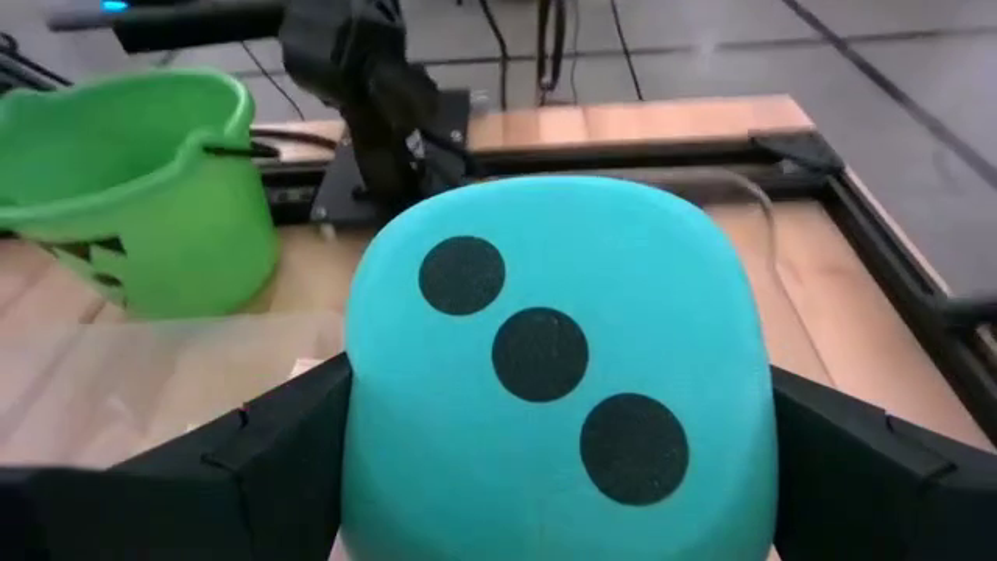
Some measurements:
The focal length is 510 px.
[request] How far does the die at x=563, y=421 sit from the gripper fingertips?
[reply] 1.1 inches
